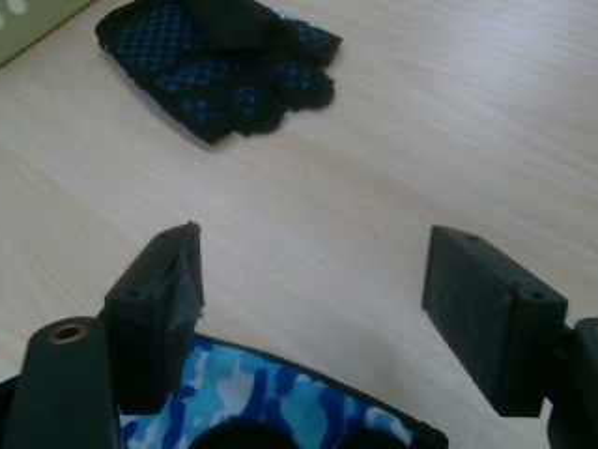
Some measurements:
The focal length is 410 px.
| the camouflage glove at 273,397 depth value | 12.6 cm |
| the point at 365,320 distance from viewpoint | 14.1 cm |
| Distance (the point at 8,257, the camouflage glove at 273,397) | 12.1 cm |
